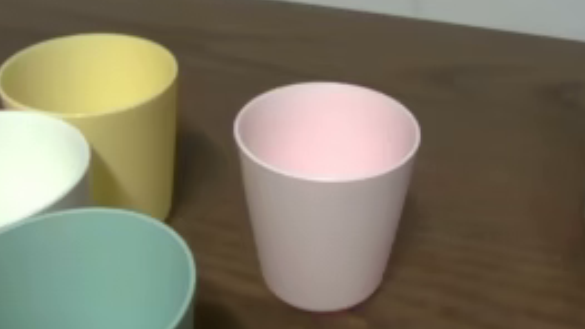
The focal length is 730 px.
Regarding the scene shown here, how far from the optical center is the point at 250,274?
14.08 inches

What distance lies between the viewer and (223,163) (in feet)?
1.43

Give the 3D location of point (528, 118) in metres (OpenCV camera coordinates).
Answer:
(0.161, -0.031, 0.476)

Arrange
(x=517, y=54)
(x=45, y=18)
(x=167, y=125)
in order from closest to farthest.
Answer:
1. (x=167, y=125)
2. (x=517, y=54)
3. (x=45, y=18)

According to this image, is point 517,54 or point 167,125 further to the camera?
point 517,54

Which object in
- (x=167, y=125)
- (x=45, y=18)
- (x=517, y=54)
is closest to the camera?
(x=167, y=125)

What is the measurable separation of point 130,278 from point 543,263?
0.675 ft

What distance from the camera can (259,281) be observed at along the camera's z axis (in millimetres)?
354

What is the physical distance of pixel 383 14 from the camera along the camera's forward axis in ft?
2.02

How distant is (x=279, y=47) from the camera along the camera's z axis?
0.56 metres

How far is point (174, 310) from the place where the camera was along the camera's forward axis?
0.827 feet

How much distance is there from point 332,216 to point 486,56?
12.44 inches

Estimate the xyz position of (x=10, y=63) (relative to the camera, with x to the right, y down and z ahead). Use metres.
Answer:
(-0.123, -0.046, 0.347)

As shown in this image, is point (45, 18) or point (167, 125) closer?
point (167, 125)

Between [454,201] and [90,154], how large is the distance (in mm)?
202

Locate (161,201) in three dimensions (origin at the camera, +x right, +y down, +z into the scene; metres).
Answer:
(-0.063, 0.018, 0.377)

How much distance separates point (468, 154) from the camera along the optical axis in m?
0.44

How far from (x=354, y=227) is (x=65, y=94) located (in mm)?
168

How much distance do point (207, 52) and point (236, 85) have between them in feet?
0.18

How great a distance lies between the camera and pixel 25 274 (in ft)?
0.86

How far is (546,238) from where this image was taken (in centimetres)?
37.4

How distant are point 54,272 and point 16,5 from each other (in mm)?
410
